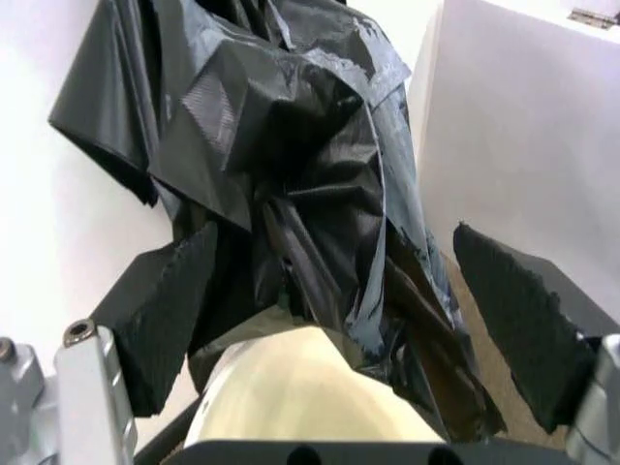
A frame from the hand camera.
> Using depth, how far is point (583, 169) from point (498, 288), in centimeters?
44.4
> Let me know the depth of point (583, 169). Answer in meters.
0.415
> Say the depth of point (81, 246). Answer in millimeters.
312
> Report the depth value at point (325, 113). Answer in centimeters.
17.6
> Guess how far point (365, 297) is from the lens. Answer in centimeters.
16.9
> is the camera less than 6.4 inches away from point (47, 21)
no
